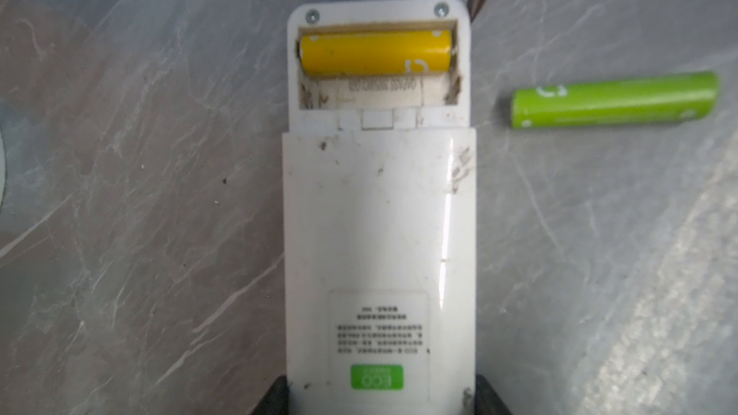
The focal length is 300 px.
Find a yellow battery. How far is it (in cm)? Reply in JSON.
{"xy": [399, 51], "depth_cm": 8.3}
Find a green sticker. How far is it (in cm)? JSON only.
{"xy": [369, 377], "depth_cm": 8.5}
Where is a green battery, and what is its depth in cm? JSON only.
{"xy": [673, 98], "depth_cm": 7.1}
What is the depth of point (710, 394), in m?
0.077
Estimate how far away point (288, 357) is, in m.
0.087
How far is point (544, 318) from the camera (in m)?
0.090
